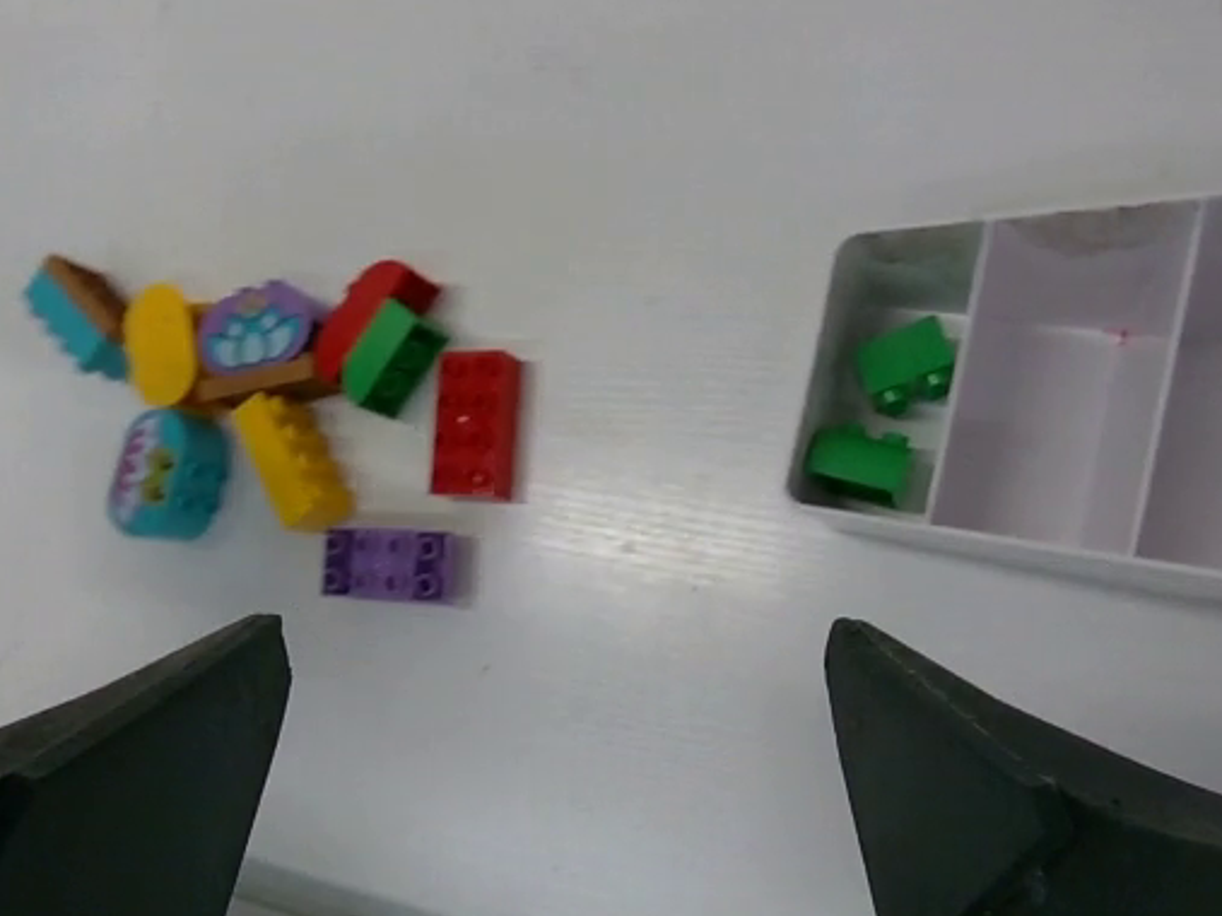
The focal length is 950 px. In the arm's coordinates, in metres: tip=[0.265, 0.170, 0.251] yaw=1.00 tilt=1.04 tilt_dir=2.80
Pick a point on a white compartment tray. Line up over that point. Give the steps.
White compartment tray: at (1208, 466)
Going straight down, the gripper lands at: (793, 639)
Gap right in the image ≈ 0.144 m
Gap up in the image ≈ 0.059 m
Image right, in the arm's axes = (cos(yaw), sin(yaw)) = (cos(1.00), sin(1.00)) = (0.540, 0.841)
Image up, in the arm's axes = (-sin(yaw), cos(yaw)) = (-0.841, 0.540)
Move = gap right × image right + gap up × image up = 0.144 × (0.540, 0.841) + 0.059 × (-0.841, 0.540) = (0.028, 0.153) m
Target = tip + move = (0.265, 0.170) + (0.028, 0.153) = (0.293, 0.323) m
Length of the move = √(0.028² + 0.153²) = 0.156 m
Lined up before the move (within 0.02 m)? 0.156 ≥ 0.02, so no
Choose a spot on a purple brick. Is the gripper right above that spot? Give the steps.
Purple brick: at (367, 562)
Going straight down, the gripper lands at: (793, 639)
Gap right in the image ≈ -0.181 m
Gap up in the image ≈ 0.032 m
Image right, in the arm's axes = (cos(yaw), sin(yaw)) = (cos(1.00), sin(1.00)) = (0.540, 0.841)
Image up, in the arm's axes = (-sin(yaw), cos(yaw)) = (-0.841, 0.540)
Move = gap right × image right + gap up × image up = -0.181 × (0.540, 0.841) + 0.032 × (-0.841, 0.540) = (-0.125, -0.135) m
Target = tip + move = (0.265, 0.170) + (-0.125, -0.135) = (0.140, 0.035) m
Length of the move = √((-0.125)² + (-0.135)²) = 0.184 m
Lined up (within 0.02 m)? 0.184 ≥ 0.02, so no
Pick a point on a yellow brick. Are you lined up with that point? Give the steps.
Yellow brick: at (297, 471)
Going straight down, the gripper lands at: (793, 639)
Gap right in the image ≈ -0.210 m
Gap up in the image ≈ 0.072 m
Image right, in the arm's axes = (cos(yaw), sin(yaw)) = (cos(1.00), sin(1.00)) = (0.540, 0.841)
Image up, in the arm's axes = (-sin(yaw), cos(yaw)) = (-0.841, 0.540)
Move = gap right × image right + gap up × image up = -0.210 × (0.540, 0.841) + 0.072 × (-0.841, 0.540) = (-0.174, -0.138) m
Target = tip + move = (0.265, 0.170) + (-0.174, -0.138) = (0.091, 0.032) m
Length of the move = √((-0.174)² + (-0.138)²) = 0.222 m
Lined up (within 0.02 m)? 0.222 ≥ 0.02, so no
